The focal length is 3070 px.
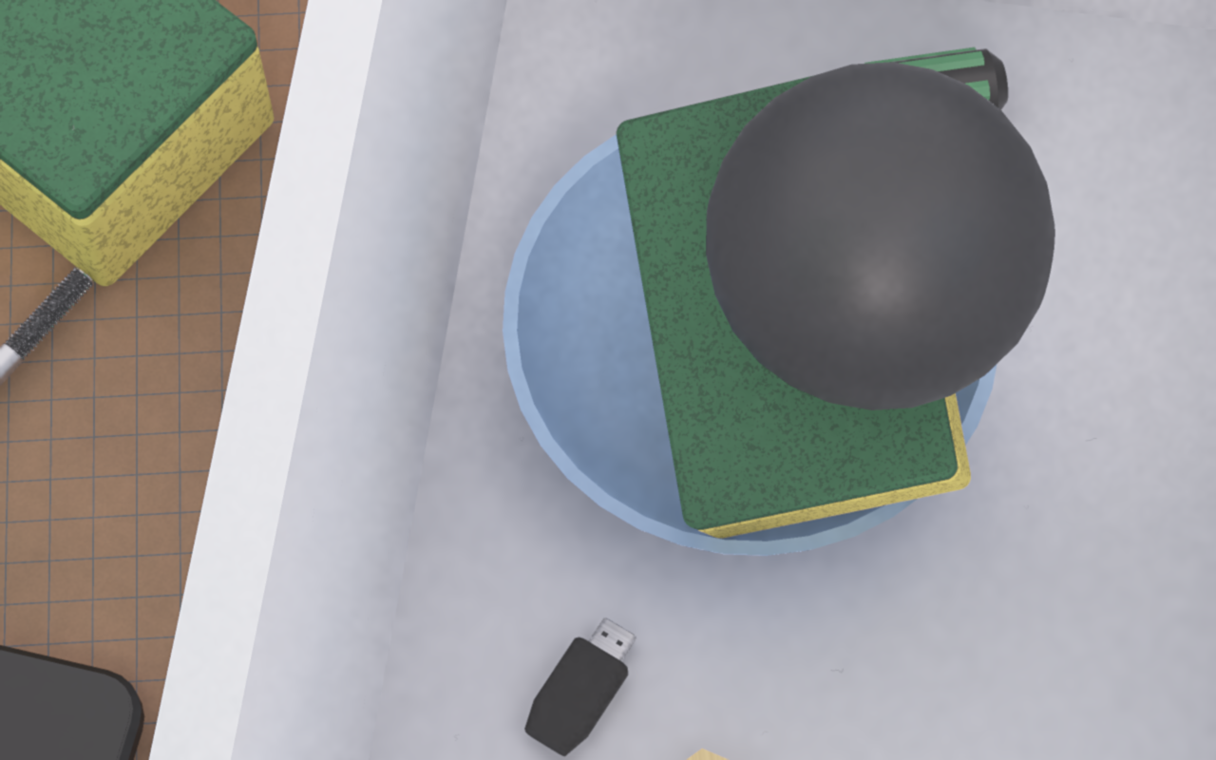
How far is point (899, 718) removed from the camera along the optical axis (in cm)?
63.9

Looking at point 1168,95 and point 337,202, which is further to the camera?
point 1168,95

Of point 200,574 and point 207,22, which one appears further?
point 207,22

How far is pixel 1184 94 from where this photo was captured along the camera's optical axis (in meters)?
0.695

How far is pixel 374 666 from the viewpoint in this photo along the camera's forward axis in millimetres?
625

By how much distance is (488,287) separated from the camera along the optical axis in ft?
2.223

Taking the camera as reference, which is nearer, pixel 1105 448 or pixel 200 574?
pixel 200 574

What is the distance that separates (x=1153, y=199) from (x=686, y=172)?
12.3 cm

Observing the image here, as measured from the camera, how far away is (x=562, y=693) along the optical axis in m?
0.634

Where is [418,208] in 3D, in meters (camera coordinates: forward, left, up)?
(0.598, 0.037, 0.033)

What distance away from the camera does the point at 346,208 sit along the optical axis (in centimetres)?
50.6

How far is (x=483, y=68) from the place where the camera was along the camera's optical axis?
67.6 centimetres

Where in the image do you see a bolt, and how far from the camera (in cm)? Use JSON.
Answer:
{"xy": [43, 321], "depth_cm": 67.1}

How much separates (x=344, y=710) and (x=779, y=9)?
20.9 cm

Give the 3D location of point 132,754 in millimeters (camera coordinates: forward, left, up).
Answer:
(636, 98, -78)

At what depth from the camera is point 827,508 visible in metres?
0.616

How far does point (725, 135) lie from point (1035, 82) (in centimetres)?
10.7

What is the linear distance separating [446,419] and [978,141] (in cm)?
16.0

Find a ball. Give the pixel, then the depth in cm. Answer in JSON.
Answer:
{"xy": [880, 236], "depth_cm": 54.4}
